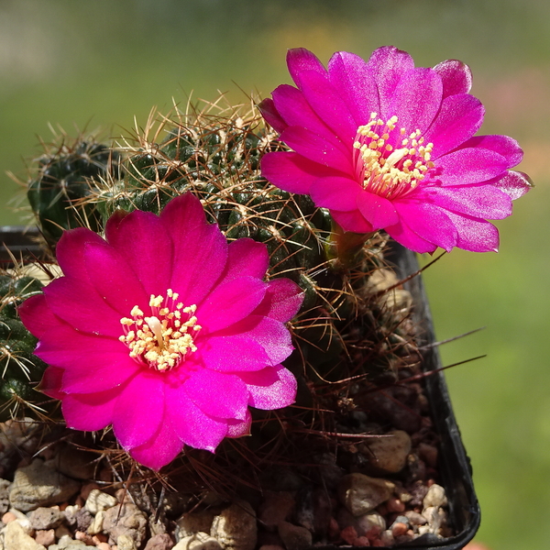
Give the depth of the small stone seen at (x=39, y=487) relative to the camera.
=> 7.2 inches
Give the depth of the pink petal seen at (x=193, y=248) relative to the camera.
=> 6.0 inches
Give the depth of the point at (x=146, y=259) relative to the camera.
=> 6.0 inches
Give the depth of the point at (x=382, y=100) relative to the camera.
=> 6.4 inches
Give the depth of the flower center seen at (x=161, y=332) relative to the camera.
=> 5.9 inches
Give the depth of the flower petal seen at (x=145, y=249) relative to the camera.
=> 6.0 inches
